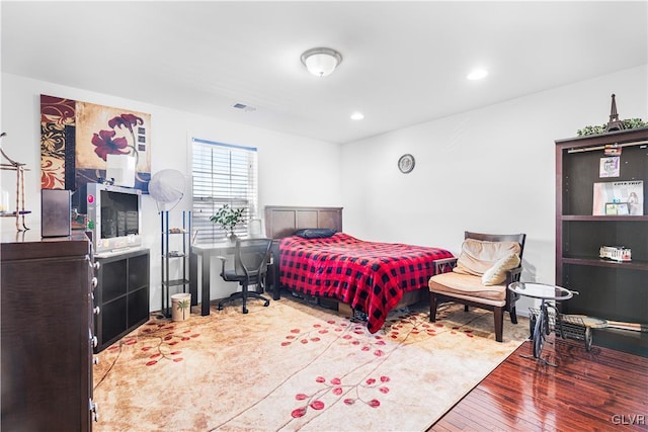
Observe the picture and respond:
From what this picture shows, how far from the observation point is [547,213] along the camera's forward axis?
340 centimetres

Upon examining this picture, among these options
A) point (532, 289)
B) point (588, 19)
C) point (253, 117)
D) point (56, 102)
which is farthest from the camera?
point (253, 117)

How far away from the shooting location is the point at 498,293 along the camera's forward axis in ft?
9.16

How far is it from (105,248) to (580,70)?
15.5ft

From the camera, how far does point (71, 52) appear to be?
100 inches

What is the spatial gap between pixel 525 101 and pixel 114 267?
186 inches

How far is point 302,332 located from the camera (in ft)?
10.0

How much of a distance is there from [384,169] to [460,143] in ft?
4.30

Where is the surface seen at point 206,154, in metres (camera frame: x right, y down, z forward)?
(-1.63, -0.86, 4.25)

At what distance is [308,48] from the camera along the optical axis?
2.48 meters

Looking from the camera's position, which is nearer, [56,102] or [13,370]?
[13,370]

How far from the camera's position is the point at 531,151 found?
3543 millimetres

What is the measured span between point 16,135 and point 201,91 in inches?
69.5

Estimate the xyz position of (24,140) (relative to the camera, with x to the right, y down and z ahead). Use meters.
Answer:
(-2.90, -0.74, 2.98)

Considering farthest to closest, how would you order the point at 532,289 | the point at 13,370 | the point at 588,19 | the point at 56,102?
the point at 56,102 > the point at 532,289 > the point at 588,19 > the point at 13,370

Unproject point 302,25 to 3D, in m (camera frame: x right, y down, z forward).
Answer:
(-0.16, -1.36, 2.20)

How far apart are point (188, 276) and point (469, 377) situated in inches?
132

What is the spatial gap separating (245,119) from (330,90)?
1569 millimetres

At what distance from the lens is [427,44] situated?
2447 millimetres

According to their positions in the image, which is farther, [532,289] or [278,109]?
[278,109]

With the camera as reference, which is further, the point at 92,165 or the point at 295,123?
the point at 295,123

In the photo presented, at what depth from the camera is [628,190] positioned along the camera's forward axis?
2.69 metres

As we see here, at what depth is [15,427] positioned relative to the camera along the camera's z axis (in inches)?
30.6
